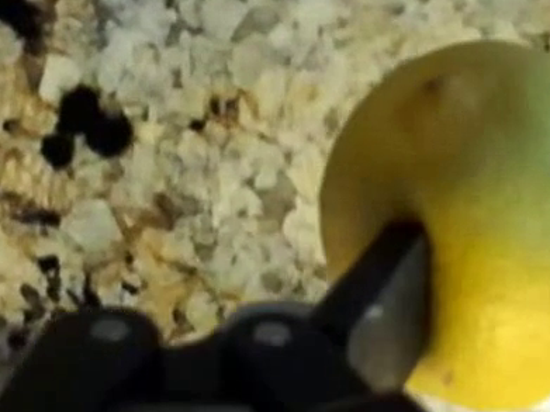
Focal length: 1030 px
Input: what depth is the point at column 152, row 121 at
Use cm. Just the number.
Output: 28.7
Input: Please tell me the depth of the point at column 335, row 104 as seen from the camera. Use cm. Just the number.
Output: 27.5
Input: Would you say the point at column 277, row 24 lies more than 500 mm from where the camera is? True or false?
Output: False
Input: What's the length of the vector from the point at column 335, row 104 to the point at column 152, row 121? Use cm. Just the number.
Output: 5.1
